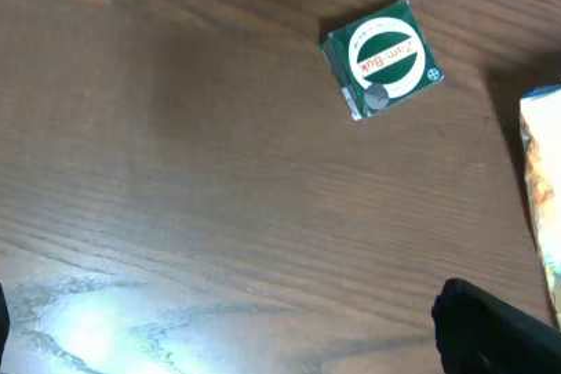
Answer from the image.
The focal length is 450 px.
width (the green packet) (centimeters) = 6
